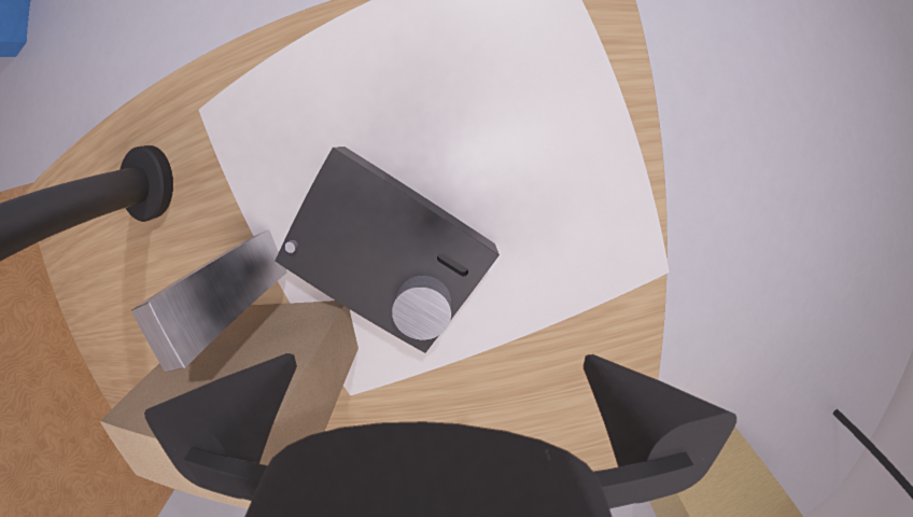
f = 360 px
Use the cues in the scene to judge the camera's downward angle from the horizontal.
72°
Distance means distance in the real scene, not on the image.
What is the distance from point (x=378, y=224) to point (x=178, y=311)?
17.6 cm
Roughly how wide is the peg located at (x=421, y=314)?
5.0 cm
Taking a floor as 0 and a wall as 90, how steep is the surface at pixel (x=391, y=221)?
0°
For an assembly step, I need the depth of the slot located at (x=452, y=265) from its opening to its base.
1.1 cm
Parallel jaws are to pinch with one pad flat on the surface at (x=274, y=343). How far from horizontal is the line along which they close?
0°
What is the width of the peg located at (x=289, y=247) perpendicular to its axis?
1.0 cm
